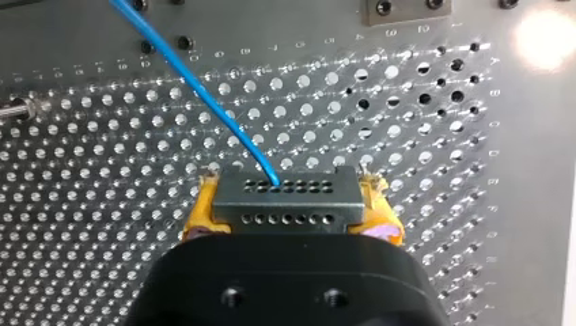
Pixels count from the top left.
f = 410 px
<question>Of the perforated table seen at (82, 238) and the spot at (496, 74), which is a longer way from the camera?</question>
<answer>perforated table seen at (82, 238)</answer>
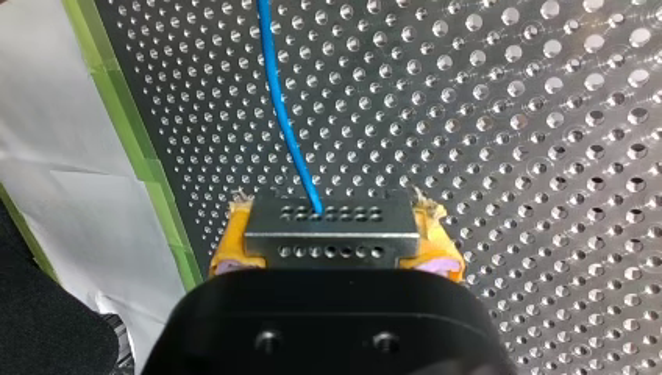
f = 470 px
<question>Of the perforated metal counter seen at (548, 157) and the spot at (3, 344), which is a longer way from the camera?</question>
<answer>spot at (3, 344)</answer>
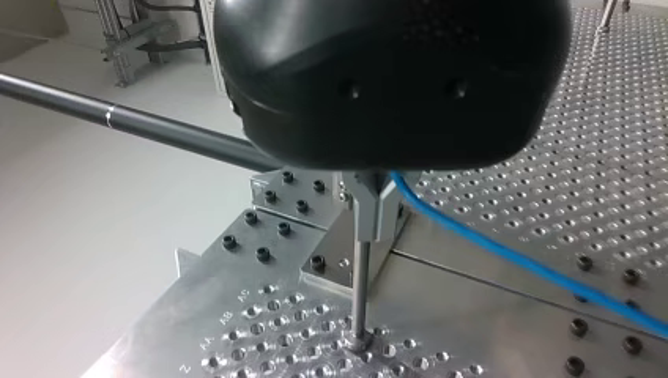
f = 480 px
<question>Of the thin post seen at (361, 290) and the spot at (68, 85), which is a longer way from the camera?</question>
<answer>spot at (68, 85)</answer>
